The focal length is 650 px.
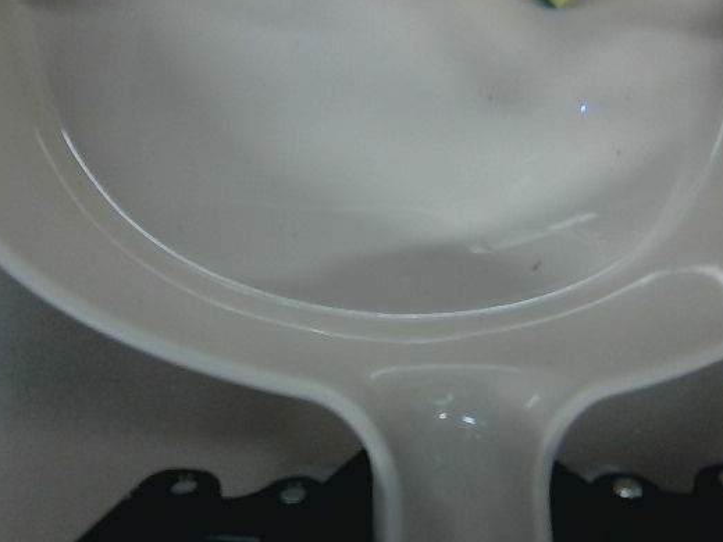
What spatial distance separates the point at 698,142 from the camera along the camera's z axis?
18.3 cm

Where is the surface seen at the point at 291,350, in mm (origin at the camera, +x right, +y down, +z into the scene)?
(-17, 20, 160)

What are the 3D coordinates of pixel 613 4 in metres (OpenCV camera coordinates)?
(0.071, -0.075, 0.178)

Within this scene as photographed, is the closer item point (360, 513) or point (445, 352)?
point (360, 513)

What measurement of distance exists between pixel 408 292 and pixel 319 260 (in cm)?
2.7

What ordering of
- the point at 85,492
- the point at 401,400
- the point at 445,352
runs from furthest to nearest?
the point at 85,492 > the point at 445,352 > the point at 401,400

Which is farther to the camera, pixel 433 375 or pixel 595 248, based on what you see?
pixel 595 248

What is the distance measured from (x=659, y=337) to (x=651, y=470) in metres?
0.069

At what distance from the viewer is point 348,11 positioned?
174 millimetres

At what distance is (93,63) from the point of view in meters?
0.168

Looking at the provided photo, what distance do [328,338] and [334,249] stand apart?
0.084 ft

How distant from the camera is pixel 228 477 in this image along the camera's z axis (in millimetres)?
195

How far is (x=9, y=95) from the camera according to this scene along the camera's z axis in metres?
0.155

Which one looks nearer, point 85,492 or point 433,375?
point 433,375

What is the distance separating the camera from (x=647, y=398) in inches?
8.10

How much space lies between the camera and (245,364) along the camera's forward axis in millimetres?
147

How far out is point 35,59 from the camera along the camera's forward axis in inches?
6.42

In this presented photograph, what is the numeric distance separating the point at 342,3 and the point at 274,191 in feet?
0.174

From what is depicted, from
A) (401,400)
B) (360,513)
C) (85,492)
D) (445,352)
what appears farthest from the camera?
(85,492)

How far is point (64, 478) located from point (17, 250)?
8.6cm

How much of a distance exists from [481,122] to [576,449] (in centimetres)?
10.7

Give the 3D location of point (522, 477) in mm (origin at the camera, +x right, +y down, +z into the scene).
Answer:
(27, 34, 106)

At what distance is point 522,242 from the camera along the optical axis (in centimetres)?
18.4
